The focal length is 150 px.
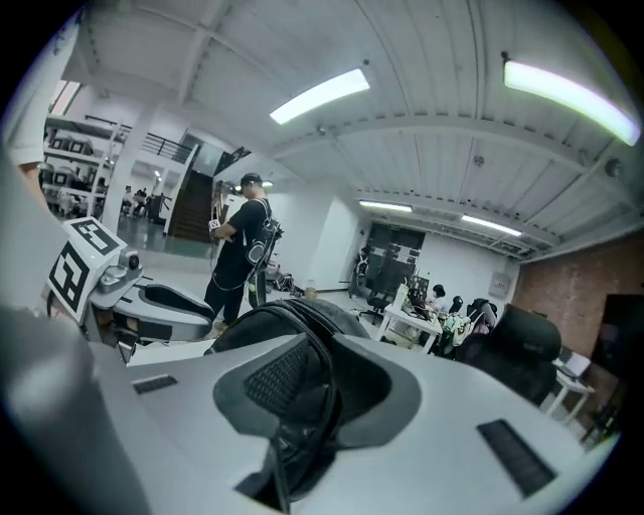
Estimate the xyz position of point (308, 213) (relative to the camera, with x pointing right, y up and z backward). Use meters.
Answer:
(-0.309, 1.132, -3.551)

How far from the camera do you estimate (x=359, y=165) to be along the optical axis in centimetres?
261.7

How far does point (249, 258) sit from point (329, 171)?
9.565 ft

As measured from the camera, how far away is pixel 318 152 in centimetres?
251.1

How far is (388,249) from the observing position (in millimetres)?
4354

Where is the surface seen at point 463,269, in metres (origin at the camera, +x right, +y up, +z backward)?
(3.672, -0.211, -3.092)

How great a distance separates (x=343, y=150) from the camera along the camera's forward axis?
2236 mm

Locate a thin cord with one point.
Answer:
[333,388]

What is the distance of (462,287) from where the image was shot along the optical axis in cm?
308.4

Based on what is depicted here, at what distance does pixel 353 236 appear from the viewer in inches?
171.19

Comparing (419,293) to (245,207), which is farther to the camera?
(419,293)

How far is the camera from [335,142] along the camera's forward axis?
189.1 cm

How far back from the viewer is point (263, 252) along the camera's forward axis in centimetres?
121.9

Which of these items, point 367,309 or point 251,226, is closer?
point 251,226

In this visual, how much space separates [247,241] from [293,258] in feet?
8.174

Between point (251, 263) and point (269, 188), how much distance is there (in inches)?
165.87

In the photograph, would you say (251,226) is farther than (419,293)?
No

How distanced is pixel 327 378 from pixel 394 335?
264.0 cm
